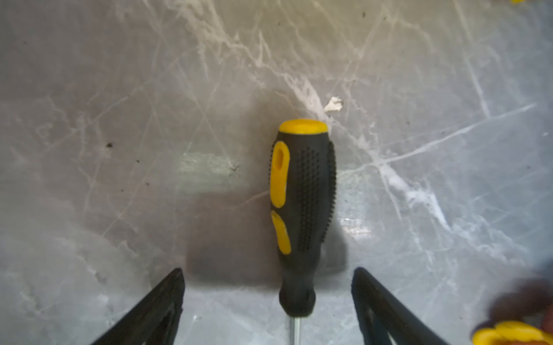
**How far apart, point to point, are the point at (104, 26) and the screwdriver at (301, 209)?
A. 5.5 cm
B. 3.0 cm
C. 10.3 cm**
C. 10.3 cm

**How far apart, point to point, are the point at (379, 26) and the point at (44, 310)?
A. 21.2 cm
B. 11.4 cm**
A. 21.2 cm

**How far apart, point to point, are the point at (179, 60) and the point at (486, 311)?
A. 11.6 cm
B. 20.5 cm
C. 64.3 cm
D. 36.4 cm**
B. 20.5 cm

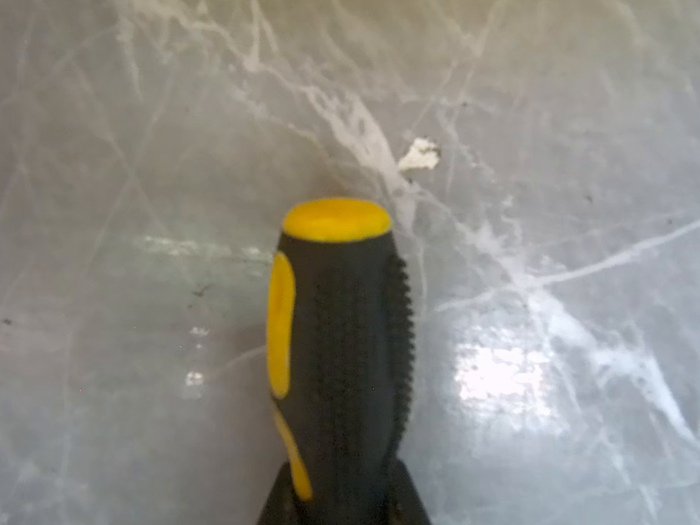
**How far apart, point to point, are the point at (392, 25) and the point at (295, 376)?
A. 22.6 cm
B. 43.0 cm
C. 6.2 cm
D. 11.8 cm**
C. 6.2 cm

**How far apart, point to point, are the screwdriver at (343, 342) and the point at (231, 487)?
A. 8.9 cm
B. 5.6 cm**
B. 5.6 cm

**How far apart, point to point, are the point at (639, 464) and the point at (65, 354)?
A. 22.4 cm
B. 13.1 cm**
B. 13.1 cm

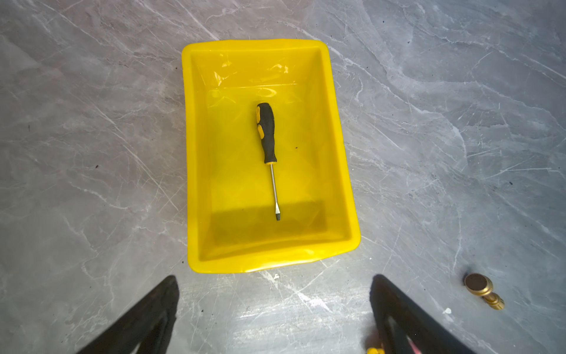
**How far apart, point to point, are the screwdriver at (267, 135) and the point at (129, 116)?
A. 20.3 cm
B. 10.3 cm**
A. 20.3 cm

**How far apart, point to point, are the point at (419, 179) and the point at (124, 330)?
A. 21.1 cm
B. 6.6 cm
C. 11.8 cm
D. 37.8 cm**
D. 37.8 cm

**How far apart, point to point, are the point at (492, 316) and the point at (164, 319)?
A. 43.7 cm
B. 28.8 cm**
A. 43.7 cm

